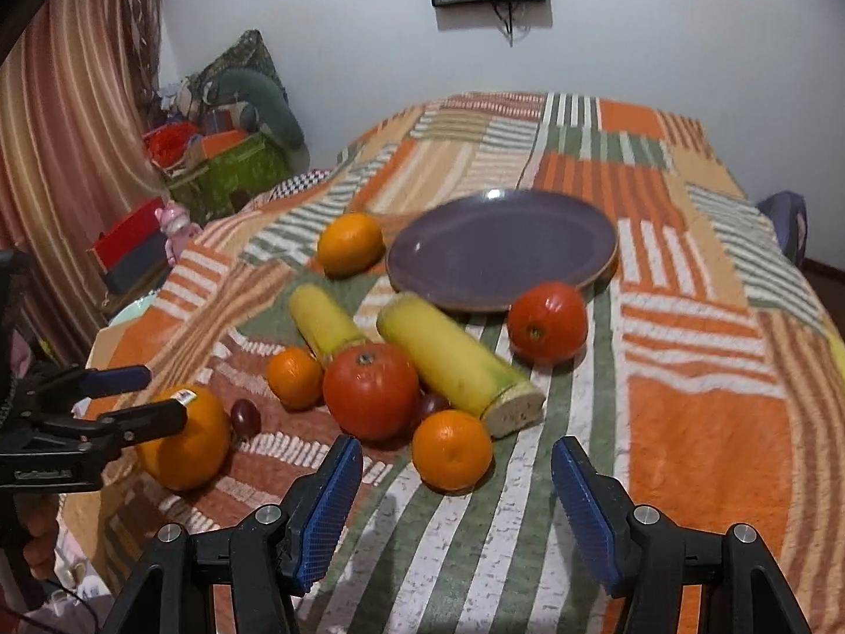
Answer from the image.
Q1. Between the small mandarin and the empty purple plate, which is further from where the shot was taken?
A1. empty purple plate

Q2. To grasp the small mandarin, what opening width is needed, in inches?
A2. 1.3

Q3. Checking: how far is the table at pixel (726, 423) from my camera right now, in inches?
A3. 6.0

